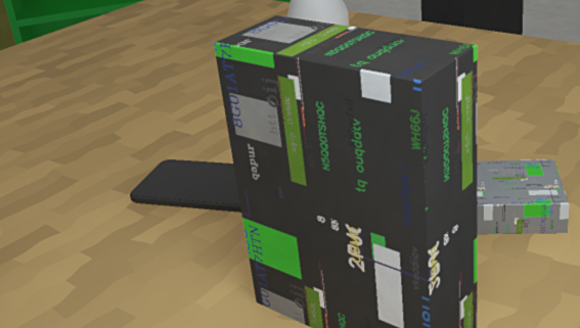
Is the spot at pixel (518, 186) out past 92 cm from the camera?
no

Is the box @ (358, 182) out past 60 cm from the camera?
no

Is the spot at pixel (355, 198) out past 100 cm from the camera?
no

Is the spot at pixel (287, 237) out past 70 cm from the camera?
no

Is the spot at pixel (11, 8) out past 300 cm from the camera?
no

Is the spot at pixel (302, 286) out past 24 cm from the camera?
yes

